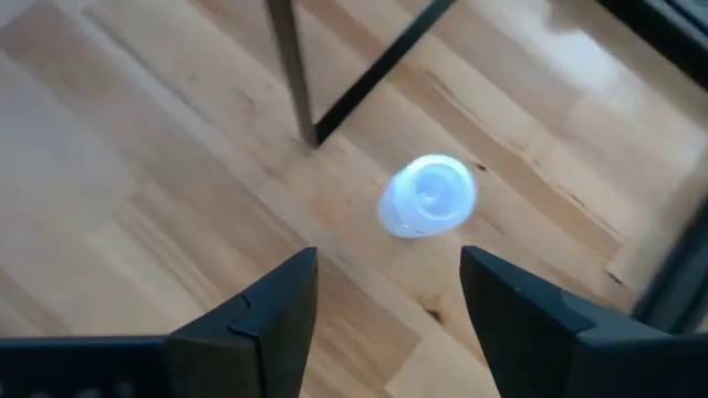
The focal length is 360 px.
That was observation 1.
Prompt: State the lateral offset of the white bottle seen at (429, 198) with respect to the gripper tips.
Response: right by 1.7 centimetres

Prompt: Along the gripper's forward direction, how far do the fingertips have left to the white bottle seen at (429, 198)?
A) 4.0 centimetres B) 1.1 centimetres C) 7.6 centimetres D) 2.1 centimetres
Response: A

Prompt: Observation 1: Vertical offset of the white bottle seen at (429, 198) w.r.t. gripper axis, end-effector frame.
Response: up by 0.5 centimetres

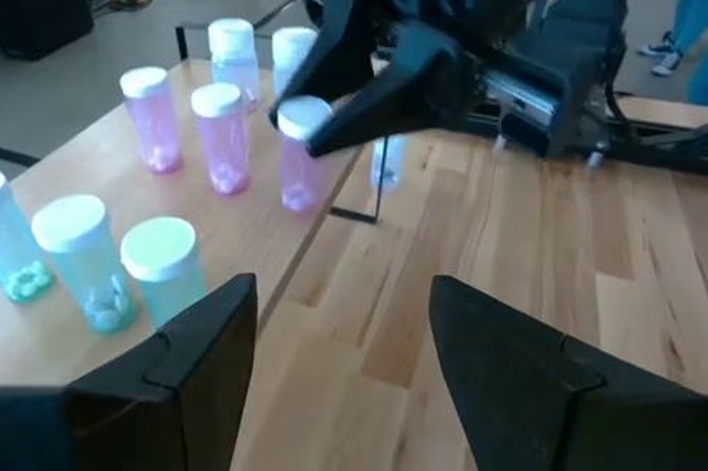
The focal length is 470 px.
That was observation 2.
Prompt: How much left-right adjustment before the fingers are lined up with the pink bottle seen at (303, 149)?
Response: left by 1.4 centimetres

